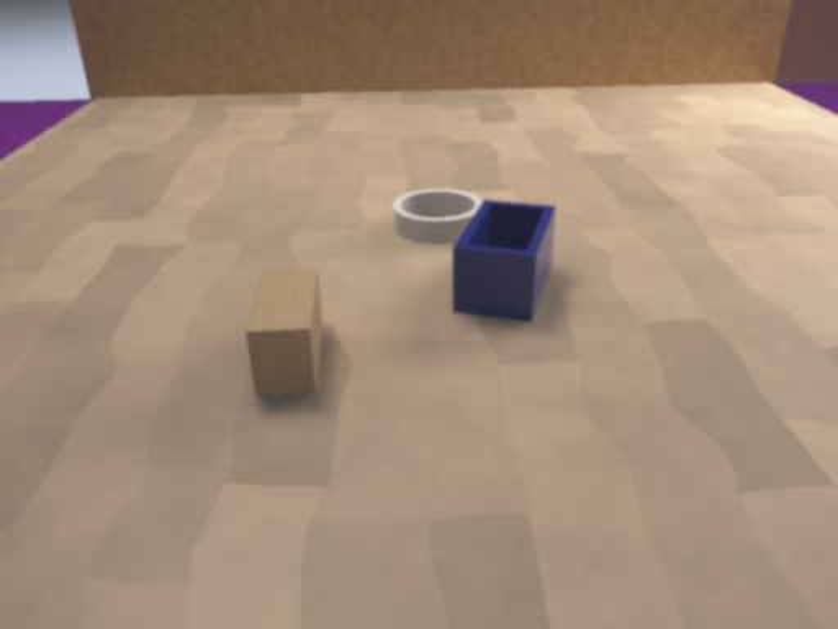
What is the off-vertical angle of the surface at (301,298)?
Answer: around 90°
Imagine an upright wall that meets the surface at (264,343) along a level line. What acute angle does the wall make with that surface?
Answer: around 0°
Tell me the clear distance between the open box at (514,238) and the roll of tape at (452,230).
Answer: around 4.3 cm
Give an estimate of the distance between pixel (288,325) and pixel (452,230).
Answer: around 27.9 cm
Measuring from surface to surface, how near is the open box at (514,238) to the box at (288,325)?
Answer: around 10.5 cm
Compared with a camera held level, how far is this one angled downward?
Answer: around 29°
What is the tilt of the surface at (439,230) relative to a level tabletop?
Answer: around 89°
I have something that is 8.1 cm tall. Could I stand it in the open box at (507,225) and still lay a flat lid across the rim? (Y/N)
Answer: N
